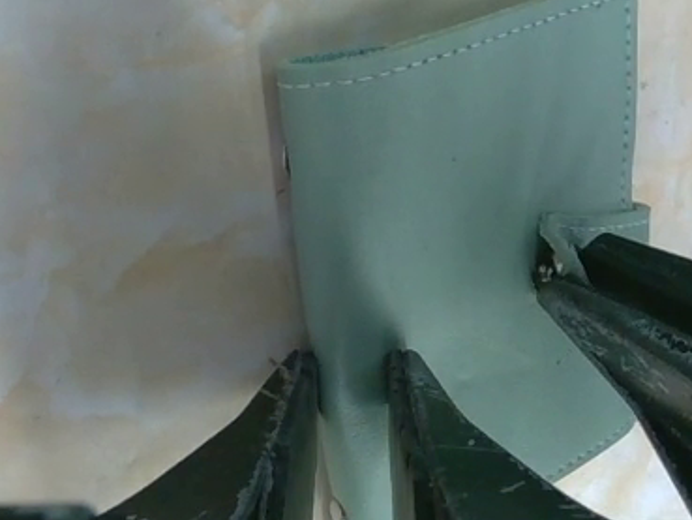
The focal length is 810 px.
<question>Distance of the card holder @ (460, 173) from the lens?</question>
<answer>0.143 m or so.</answer>
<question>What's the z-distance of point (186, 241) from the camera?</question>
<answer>It's about 0.131 m away.</answer>
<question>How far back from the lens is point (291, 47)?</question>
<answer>0.131 m from the camera.</answer>
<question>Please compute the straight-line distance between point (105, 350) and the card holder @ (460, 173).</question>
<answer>My estimate is 0.067 m.</answer>
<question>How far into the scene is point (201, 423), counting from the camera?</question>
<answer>Depth: 0.144 m.</answer>
